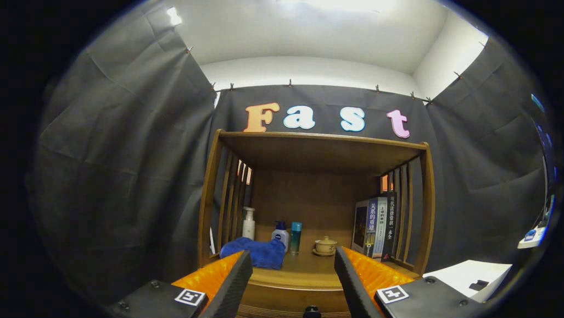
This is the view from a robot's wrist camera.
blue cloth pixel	[260, 251]
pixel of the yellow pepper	no yellow pepper in this image
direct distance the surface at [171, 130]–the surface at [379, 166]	44 inches
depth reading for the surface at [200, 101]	48 inches
